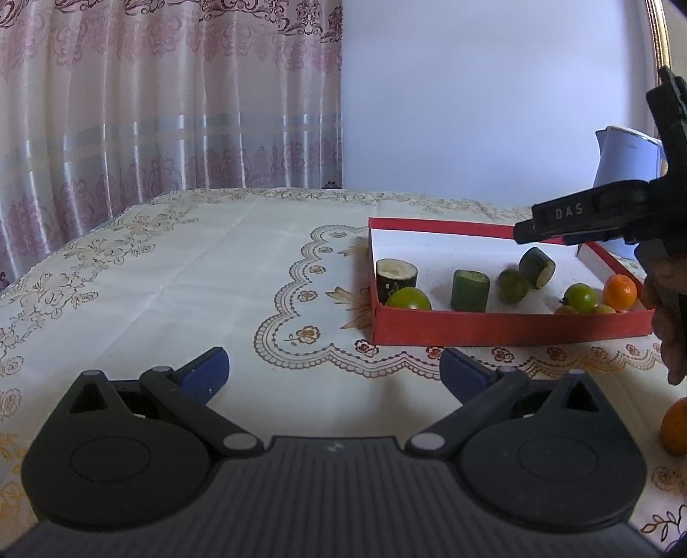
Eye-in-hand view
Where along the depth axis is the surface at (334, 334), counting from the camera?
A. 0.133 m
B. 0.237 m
B

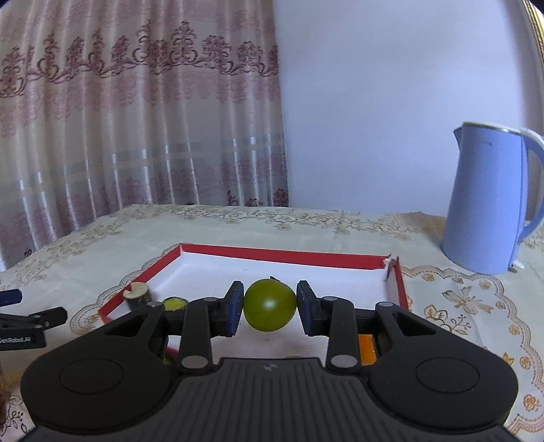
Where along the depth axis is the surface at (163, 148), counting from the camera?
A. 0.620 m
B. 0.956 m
B

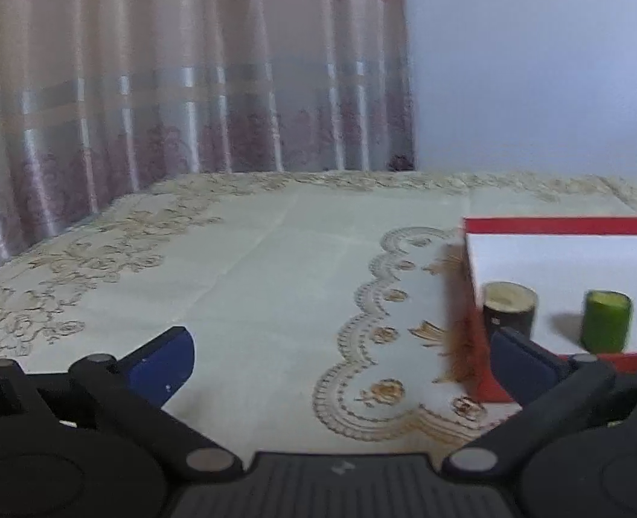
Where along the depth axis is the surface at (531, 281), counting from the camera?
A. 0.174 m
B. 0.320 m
B

